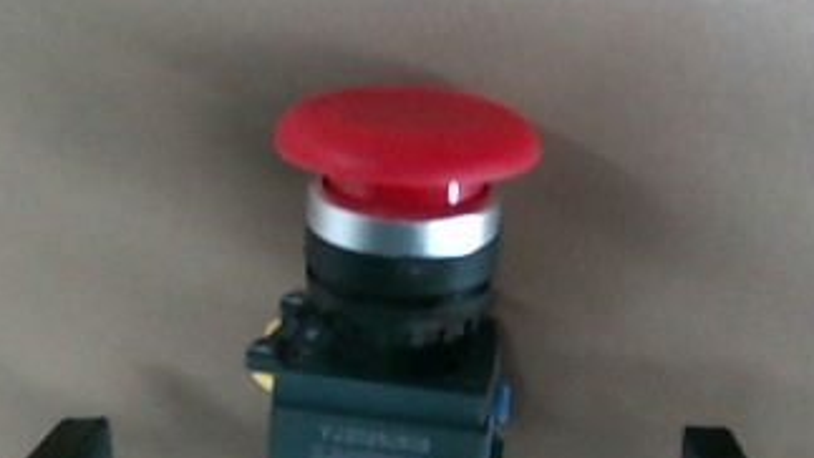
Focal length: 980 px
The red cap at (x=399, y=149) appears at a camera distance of 0.136 meters.
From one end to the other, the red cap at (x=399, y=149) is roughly 0.037 meters.
